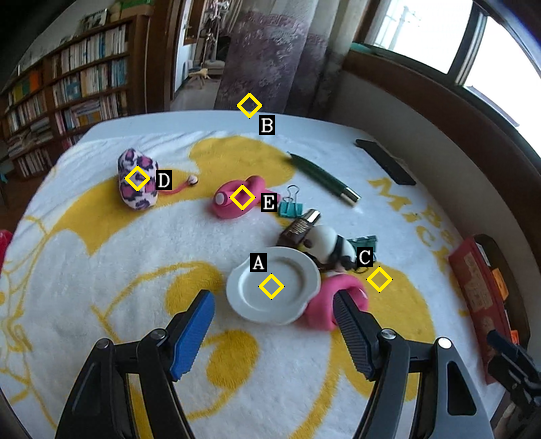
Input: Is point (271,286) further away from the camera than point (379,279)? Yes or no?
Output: No.
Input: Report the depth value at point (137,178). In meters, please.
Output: 0.157 m.
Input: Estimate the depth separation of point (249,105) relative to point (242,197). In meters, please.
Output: 0.415 m.
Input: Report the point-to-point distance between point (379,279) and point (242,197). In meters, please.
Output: 0.164 m.
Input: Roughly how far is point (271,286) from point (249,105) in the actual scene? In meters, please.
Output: 0.679 m.
